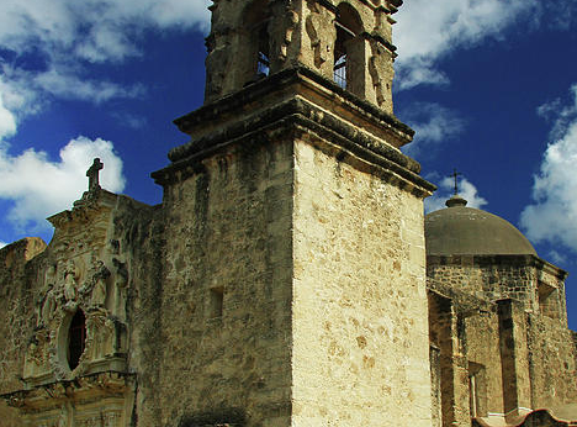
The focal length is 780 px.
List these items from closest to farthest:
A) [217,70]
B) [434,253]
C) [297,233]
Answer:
[297,233] < [217,70] < [434,253]

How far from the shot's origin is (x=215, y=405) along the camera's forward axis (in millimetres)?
12264

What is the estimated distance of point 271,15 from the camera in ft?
46.8

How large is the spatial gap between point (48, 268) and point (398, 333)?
7.77 metres

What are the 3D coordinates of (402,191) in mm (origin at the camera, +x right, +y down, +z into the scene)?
(2106, -401, 14330)

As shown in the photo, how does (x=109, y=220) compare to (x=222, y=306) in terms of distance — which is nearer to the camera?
(x=222, y=306)

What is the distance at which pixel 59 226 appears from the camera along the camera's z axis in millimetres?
16655

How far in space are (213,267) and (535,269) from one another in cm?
1351

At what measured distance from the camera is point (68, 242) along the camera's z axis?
16.5m

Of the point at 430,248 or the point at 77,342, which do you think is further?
the point at 430,248

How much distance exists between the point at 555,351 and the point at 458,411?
682cm

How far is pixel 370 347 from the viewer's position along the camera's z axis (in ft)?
41.6

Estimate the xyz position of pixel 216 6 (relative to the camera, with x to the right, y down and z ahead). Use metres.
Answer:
(-1.39, -4.06, 15.84)

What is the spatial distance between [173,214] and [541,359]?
40.2ft

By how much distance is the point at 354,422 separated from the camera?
11986 mm

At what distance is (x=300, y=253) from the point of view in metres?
12.0

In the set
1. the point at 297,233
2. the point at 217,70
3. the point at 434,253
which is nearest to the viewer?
the point at 297,233

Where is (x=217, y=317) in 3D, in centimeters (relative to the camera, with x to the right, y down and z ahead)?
(-114, 169, 1284)

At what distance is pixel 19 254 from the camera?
61.5ft

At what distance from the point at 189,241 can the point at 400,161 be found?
4067 mm

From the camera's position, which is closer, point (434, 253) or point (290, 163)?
point (290, 163)

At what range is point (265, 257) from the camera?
1227 cm

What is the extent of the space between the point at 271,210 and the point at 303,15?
381 centimetres
